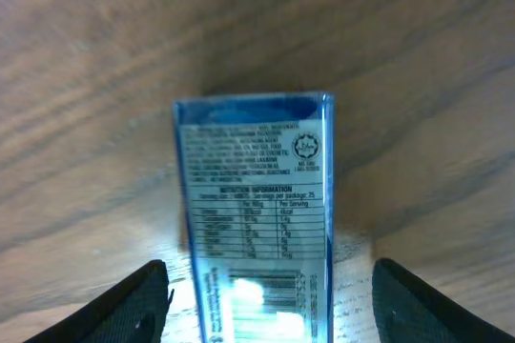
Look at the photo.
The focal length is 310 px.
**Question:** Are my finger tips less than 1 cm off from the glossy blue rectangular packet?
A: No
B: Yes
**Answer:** A: No

